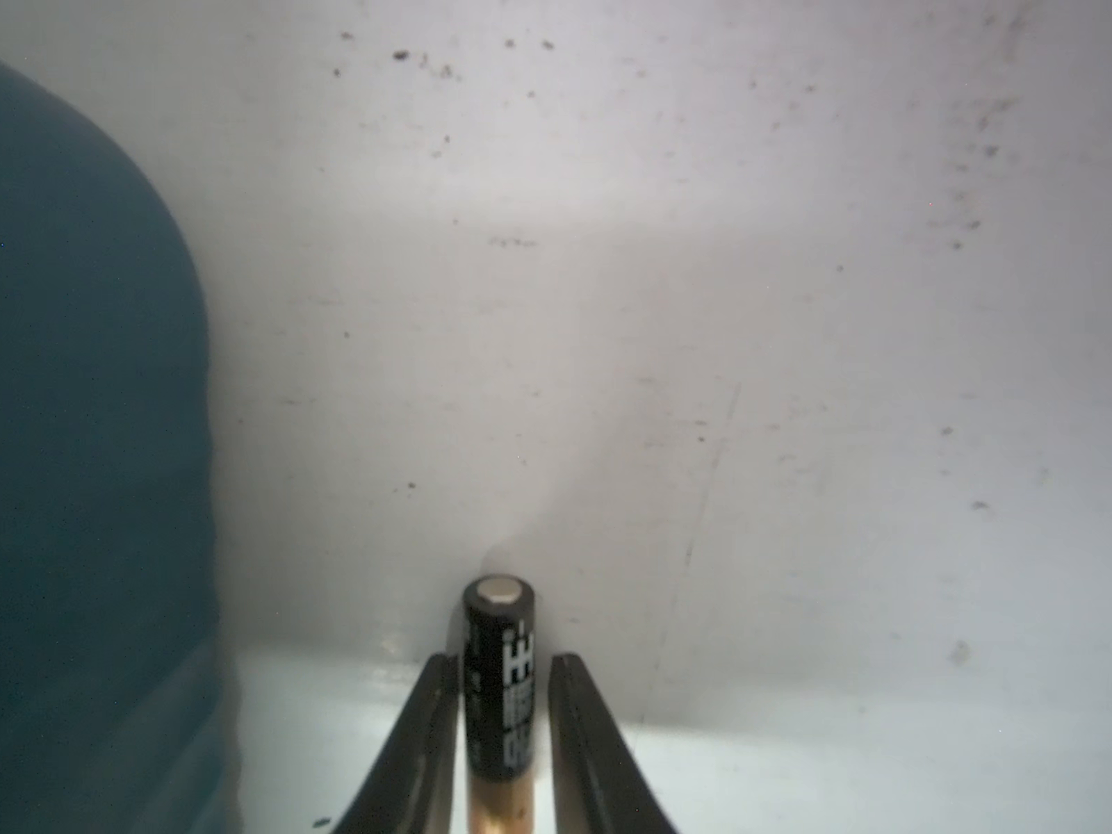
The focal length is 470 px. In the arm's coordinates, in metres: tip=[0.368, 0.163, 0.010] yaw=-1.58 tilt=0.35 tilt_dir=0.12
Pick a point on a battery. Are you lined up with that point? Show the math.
Battery: at (498, 664)
Where the gripper would land: (496, 682)
Error right in the image ≈ 0.000 m
Error up in the image ≈ 0.010 m
Image right, in the arm's axes = (cos(yaw), sin(yaw)) = (cos(-1.58), sin(-1.58)) = (-0.009, -1.000)
Image up, in the arm's axes = (-sin(yaw), cos(yaw)) = (1.000, -0.009)
Move = error right · image right + error up · image up = 0.000 · (-0.009, -1.000) + 0.010 · (1.000, -0.009) = (0.010, 0.000) m
Target = tip + move = (0.368, 0.163) + (0.010, 0.000) = (0.378, 0.163) m
Distance to move = √(0.010² + 0.000²) = 0.010 m
Lined up (within 0.02 m)? 0.010 < 0.02, so yes
